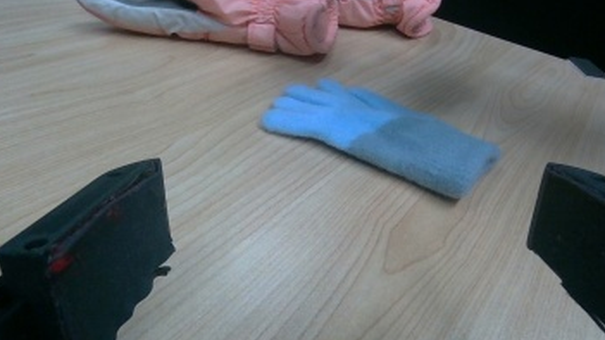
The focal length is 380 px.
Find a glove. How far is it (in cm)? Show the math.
Pixel: (393, 137)
Edge pixels: (280, 97), (484, 172)
Size in the image = sqrt((484 - 280)^2 + (172 - 97)^2) = 217 px
True size: about 13.0 cm
Distance from the camera = focal length * true size / size in the image = 380 * 13.0 / 217 = 22.8 cm
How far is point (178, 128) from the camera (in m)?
0.216
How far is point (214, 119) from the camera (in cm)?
22.6
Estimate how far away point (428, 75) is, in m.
0.319
